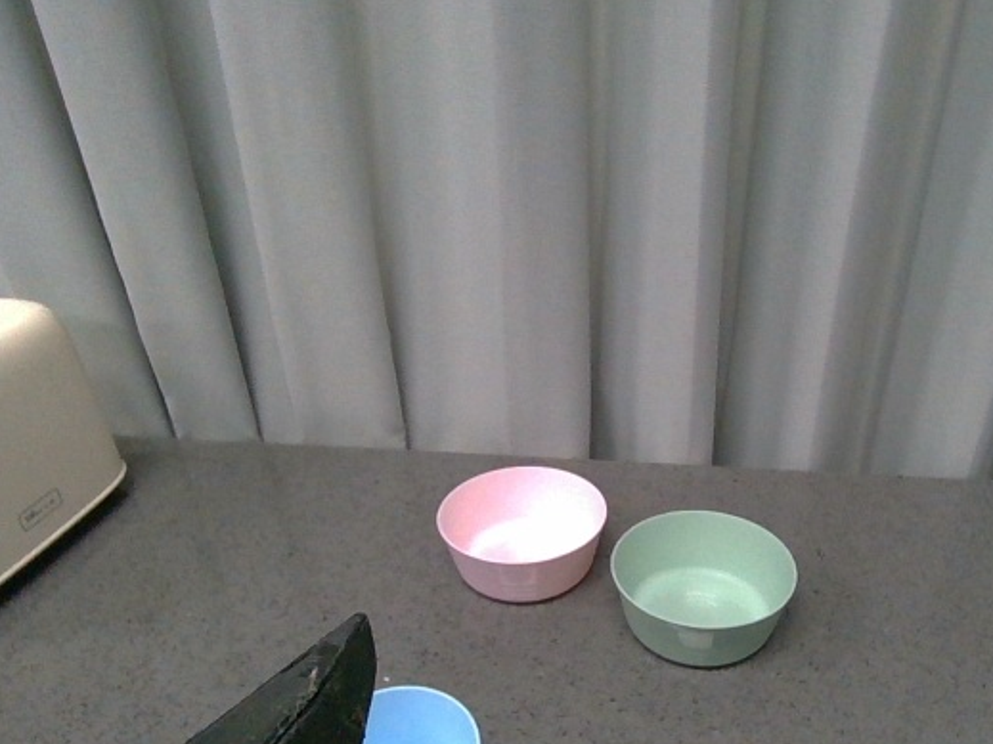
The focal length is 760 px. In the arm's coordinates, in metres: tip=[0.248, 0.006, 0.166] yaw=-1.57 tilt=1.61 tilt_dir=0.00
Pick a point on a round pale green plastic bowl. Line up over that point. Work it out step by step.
Round pale green plastic bowl: pixel (705, 580)
Going straight down, the gripper lands: below the image
Error right in the image ≈ 0.053 m
Error up in the image ≈ 0.359 m
Image right, in the arm's axes = (cos(yaw), sin(yaw)) = (cos(-1.57), sin(-1.57)) = (0.001, -1.000)
Image up, in the arm's axes = (-sin(yaw), cos(yaw)) = (1.000, 0.001)
Move = error right × image right + error up × image up = 0.053 × (0.001, -1.000) + 0.359 × (1.000, 0.001) = (0.359, -0.053) m
Target = tip + move = (0.248, 0.006) + (0.359, -0.053) = (0.607, -0.047) m
Length of the move = √(0.359² + (-0.053)²) = 0.363 m
Lined up to begin with (within 0.02 m)? 0.363 ≥ 0.02, so no
